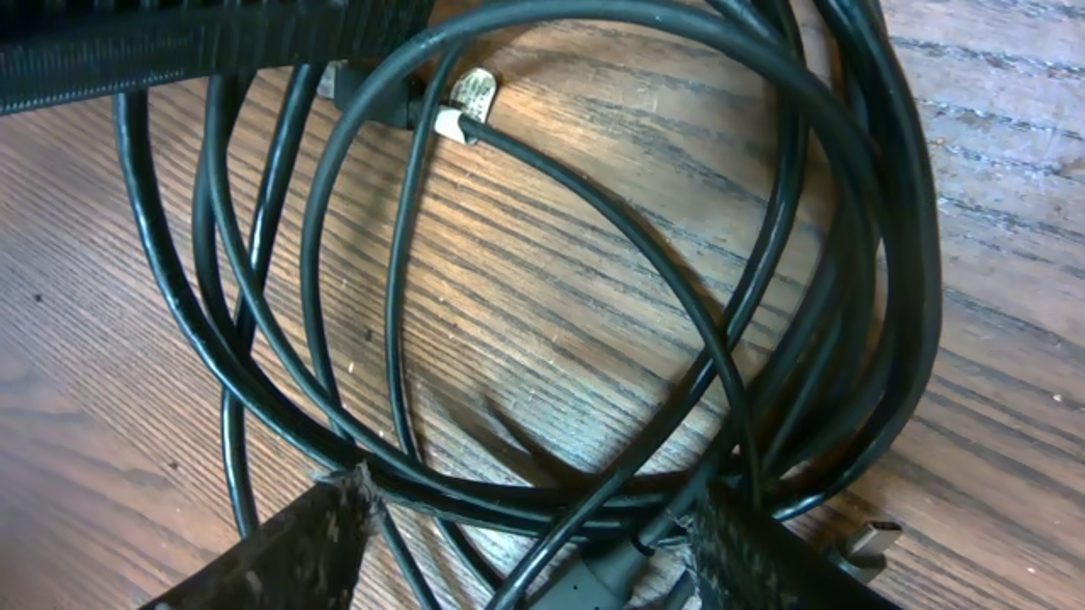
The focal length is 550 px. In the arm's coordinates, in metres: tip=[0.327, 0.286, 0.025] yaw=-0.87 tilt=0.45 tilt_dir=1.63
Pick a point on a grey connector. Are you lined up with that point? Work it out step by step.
Grey connector: at (856, 556)
Spot straight below the gripper: (591, 434)
Gap right in the image ≈ 0.053 m
Gap up in the image ≈ -0.010 m
Image right, in the arm's axes = (cos(yaw), sin(yaw)) = (cos(-0.87), sin(-0.87)) = (0.645, -0.764)
Image up, in the arm's axes = (-sin(yaw), cos(yaw)) = (0.764, 0.645)
Move = gap right × image right + gap up × image up = 0.053 × (0.645, -0.764) + (-0.010) × (0.764, 0.645) = (0.027, -0.047) m
New position = tip + move = (0.327, 0.286) + (0.027, -0.047) = (0.354, 0.239) m
Length of the move = √(0.027² + (-0.047)²) = 0.054 m
Lined up (within 0.02 m)? 0.054 ≥ 0.02, so no
